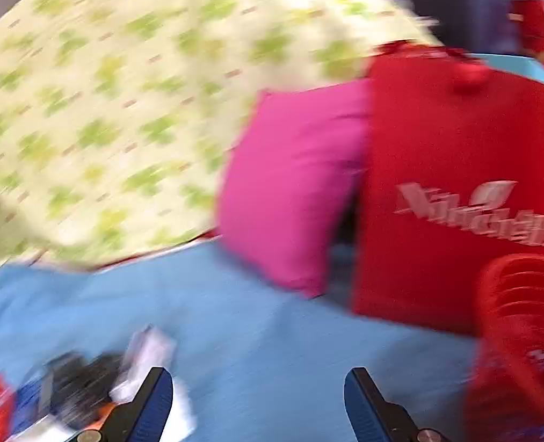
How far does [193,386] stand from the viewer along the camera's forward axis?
31.1cm

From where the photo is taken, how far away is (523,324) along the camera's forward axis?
0.925 ft

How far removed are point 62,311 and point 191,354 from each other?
324mm

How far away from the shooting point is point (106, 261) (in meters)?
0.74

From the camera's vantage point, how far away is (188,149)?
3.166ft

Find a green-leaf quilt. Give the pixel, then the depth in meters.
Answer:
(128, 107), 0.911 meters

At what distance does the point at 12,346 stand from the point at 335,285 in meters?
0.56

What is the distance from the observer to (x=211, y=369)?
33.6 centimetres

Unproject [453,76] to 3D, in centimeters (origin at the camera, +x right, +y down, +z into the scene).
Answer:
(17.0, -14.6, 25.9)

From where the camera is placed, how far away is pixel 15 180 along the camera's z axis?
0.73 meters

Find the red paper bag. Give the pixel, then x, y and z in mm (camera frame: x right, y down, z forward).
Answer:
(471, 198), at (202, -32, 294)

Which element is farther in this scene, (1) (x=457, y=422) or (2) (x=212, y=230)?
(2) (x=212, y=230)

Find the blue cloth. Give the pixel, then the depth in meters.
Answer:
(267,348), 0.371 meters

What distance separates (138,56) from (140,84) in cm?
9.9

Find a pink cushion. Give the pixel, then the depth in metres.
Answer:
(294, 188), 0.499 metres

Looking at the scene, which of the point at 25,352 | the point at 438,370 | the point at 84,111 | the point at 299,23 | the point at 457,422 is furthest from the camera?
the point at 84,111

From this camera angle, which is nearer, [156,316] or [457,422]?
[457,422]

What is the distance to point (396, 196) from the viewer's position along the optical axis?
346mm

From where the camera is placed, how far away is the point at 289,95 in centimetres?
64.8

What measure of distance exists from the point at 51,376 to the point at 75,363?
0.03m

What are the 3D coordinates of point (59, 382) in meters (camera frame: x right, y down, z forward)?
(-0.218, 0.153, 0.254)
